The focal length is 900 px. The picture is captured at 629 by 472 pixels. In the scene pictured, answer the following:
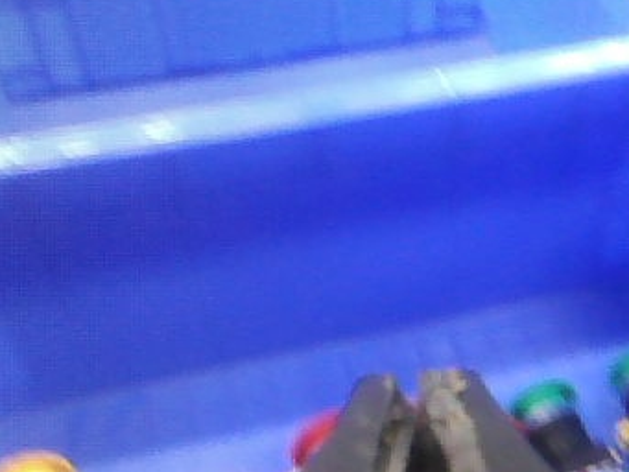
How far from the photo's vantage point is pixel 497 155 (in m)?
0.454

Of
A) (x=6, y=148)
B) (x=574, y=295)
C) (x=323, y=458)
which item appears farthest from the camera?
(x=574, y=295)

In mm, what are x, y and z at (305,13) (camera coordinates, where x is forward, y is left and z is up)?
(737, 7, 180)

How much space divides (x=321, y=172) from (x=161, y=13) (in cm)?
33.5

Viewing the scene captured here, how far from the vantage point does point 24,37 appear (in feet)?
2.334

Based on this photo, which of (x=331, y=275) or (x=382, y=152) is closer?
(x=382, y=152)

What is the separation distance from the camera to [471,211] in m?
0.474

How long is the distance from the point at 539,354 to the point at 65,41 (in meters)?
0.440

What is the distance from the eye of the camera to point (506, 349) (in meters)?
0.511

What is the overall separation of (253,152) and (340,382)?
0.150 m

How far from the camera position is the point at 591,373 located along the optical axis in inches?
19.34

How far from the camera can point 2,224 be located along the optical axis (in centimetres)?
42.4

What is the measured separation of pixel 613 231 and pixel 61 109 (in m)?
0.440

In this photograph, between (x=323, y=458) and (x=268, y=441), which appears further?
(x=268, y=441)

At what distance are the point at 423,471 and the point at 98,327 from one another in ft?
1.269

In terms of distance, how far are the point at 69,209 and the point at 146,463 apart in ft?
0.461

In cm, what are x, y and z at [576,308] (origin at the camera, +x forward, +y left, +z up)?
(52.7, -15.6, -4.4)

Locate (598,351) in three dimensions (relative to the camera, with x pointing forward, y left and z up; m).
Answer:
(0.503, -0.162, -0.066)

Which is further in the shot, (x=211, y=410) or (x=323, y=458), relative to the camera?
(x=211, y=410)

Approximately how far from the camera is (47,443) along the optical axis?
0.490m

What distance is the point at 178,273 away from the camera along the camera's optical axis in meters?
0.462

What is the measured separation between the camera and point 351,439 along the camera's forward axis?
97 mm

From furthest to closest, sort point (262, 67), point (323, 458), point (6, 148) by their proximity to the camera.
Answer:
point (262, 67) → point (6, 148) → point (323, 458)
